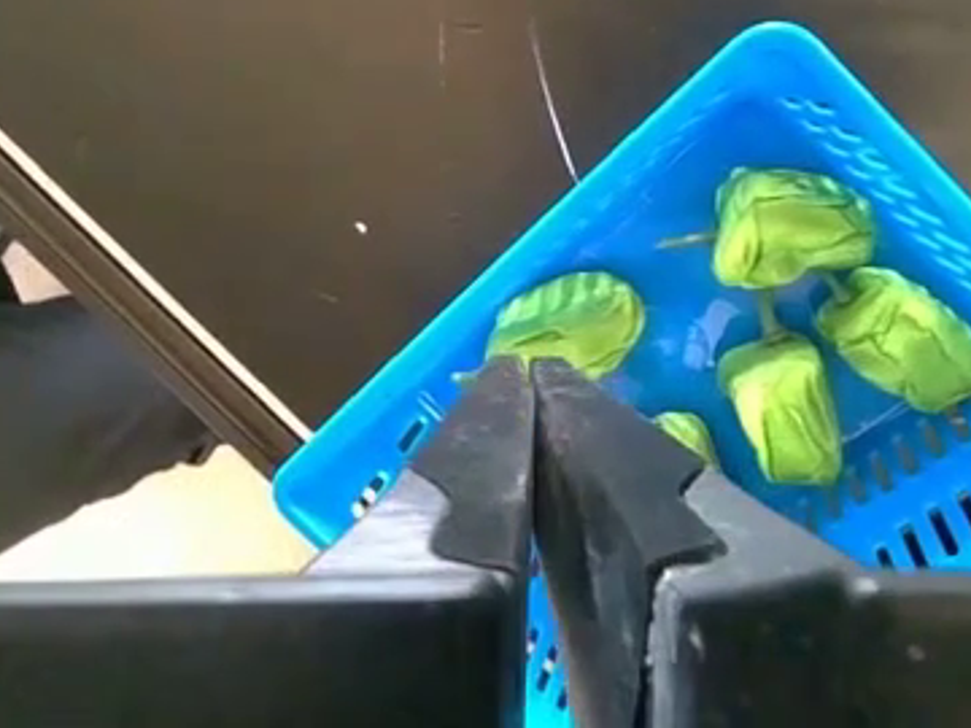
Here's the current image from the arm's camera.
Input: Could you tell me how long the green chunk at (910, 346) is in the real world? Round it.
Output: 4 centimeters
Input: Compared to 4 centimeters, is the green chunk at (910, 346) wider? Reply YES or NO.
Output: NO
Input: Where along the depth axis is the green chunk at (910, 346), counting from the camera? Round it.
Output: 19 centimeters
